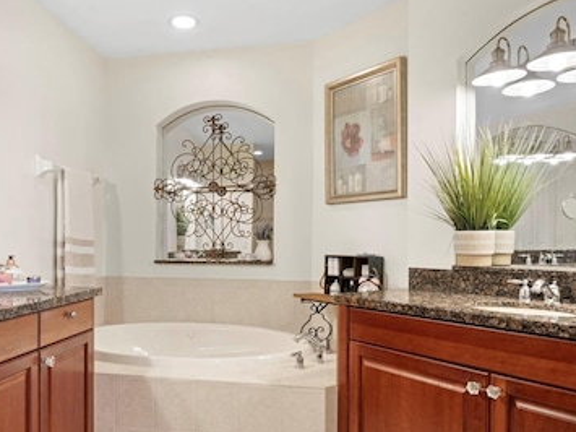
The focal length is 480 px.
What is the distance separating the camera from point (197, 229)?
3.54 meters

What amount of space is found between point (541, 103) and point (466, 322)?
117 cm

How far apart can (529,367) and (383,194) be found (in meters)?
1.54

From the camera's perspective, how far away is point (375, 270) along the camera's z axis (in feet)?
9.60

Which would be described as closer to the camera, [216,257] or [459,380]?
[459,380]

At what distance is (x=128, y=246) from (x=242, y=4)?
1.83 meters

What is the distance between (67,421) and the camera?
186 cm

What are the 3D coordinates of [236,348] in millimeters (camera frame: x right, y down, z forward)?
(-368, 910, 3258)

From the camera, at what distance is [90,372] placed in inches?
81.6

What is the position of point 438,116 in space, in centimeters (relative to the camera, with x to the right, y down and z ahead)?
(72, -49, 256)

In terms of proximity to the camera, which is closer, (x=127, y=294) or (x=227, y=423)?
(x=227, y=423)

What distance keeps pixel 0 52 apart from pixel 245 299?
2124mm

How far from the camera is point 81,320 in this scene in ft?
6.64

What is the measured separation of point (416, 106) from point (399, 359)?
4.47 ft

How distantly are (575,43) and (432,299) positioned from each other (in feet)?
3.94

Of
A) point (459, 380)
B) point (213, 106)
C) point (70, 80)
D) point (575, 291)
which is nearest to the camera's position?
point (459, 380)

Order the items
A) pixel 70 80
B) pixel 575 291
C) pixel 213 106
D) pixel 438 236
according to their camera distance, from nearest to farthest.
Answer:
1. pixel 575 291
2. pixel 438 236
3. pixel 70 80
4. pixel 213 106

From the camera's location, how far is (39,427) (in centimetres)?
164

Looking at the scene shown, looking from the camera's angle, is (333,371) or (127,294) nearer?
(333,371)

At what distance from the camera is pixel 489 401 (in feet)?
5.34

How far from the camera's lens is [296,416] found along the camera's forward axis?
2079 mm

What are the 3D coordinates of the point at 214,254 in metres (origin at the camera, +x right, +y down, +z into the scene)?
(-0.55, 0.28, 3.51)

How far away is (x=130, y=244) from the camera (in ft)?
11.4
